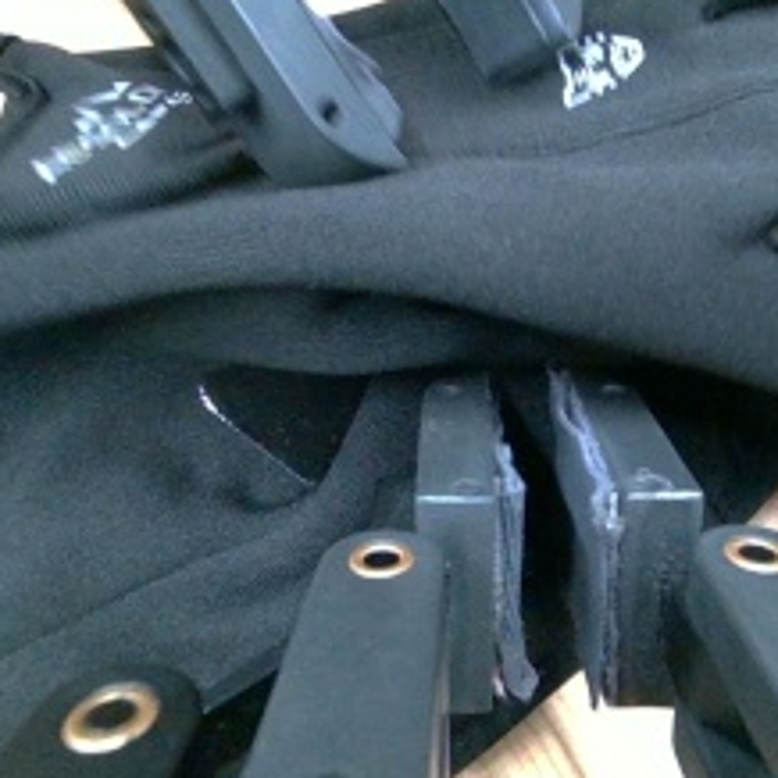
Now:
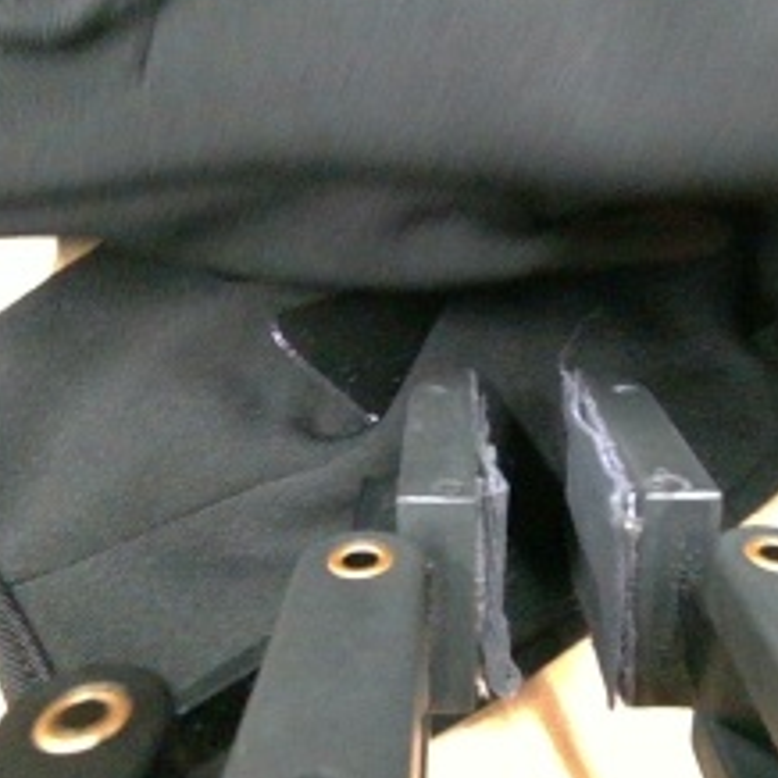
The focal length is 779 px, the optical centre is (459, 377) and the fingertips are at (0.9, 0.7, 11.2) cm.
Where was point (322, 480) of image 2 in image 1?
[260, 553]
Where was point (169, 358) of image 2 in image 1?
[89, 433]
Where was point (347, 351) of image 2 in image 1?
[280, 412]
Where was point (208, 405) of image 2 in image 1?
[133, 480]
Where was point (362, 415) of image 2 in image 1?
[299, 480]
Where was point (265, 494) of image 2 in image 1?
[199, 572]
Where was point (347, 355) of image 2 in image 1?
[280, 416]
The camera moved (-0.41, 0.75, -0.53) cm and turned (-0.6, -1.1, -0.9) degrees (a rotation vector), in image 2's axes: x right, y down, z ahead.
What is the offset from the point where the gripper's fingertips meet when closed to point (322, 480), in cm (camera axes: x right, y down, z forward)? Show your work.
Match in image 1: (260, 553)
Lens distortion: small
Without the rotation = (260, 553) rotated by (0.6, 1.1, 0.9) degrees = (274, 541)
Parallax in y = 541 - 480 = 61 px
Pixels from centre = 541 - 377 = 164 px
Depth = (focal length * move down - pixels from centre * move ahead) / parallax = (779 * 0.75 - 164 * (-0.53)) / 61 = (584.25 - (-86.92)) / 61 = 671.17 / 61 = 11.0 cm
Right of the camera = (x - centre x) * depth / focal length = (322 - 459) * 11.0 / 779 = -1.9 cm
Down from the camera = (y - centre y) * depth / focal length = (480 - 377) * 11.0 / 779 = 1.5 cm
From the fingertips = (right, down, depth) - fingertips = (-1.9, 1.5, 11.0) - (0.9, 0.7, 11.2) = (-2.8, 0.8, -0.2) cm
Between the fingers? maybe
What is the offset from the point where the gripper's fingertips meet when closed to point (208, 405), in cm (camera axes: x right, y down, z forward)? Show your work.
Match in image 1: (133, 480)
Lens distortion: small
Without the rotation = (133, 480) rotated by (0.6, 1.1, 0.9) degrees = (149, 466)
Parallax in y = 466 - 405 = 61 px
Pixels from centre = 466 - 377 = 89 px
Depth = (focal length * move down - pixels from centre * move ahead) / parallax = (779 * 0.75 - 89 * (-0.53)) / 61 = (584.25 - (-47.17)) / 61 = 631.42 / 61 = 10.4 cm
Right of the camera = (x - centre x) * depth / focal length = (208 - 459) * 10.4 / 779 = -3.4 cm
Down from the camera = (y - centre y) * depth / focal length = (405 - 377) * 10.4 / 779 = 0.4 cm
From the fingertips = (right, down, depth) - fingertips = (-3.4, 0.4, 10.4) - (0.9, 0.7, 11.2) = (-4.3, -0.3, -0.8) cm
Between the fingers? maybe
